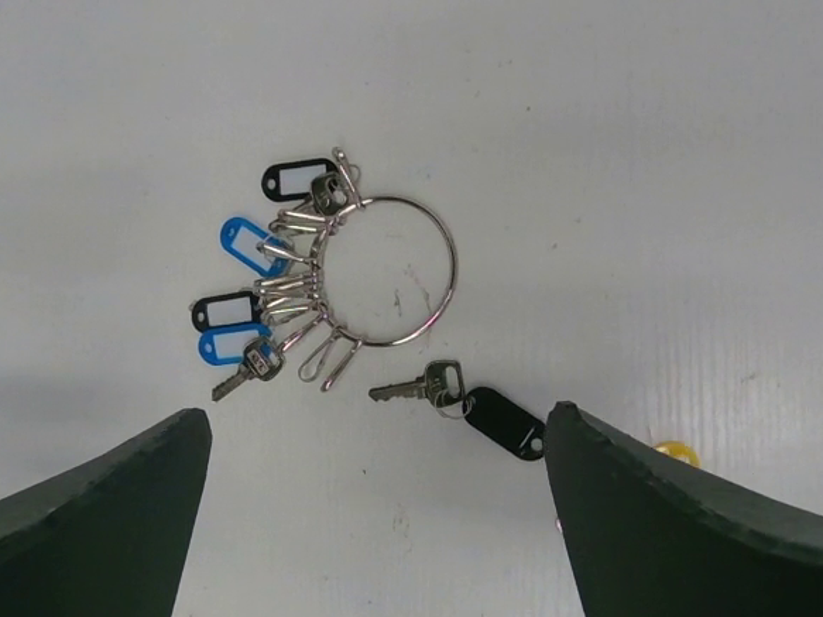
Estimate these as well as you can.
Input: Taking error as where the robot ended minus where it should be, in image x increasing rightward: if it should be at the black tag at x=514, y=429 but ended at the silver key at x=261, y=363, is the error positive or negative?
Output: Negative.
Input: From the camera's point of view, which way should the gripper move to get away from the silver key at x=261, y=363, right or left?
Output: Right.
